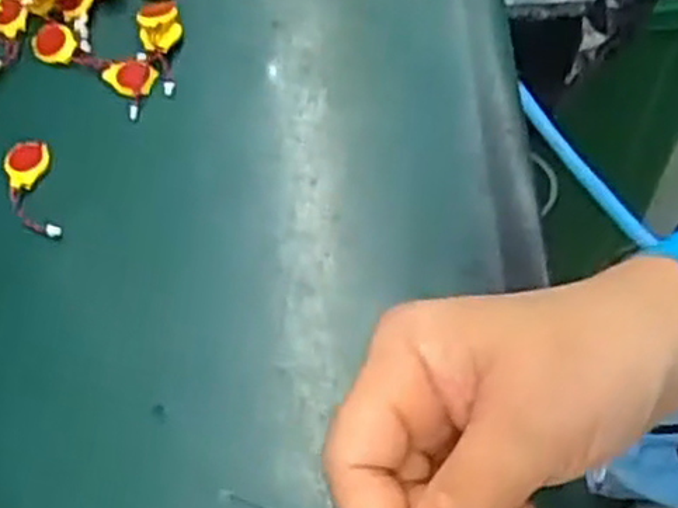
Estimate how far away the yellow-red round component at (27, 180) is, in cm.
44.5
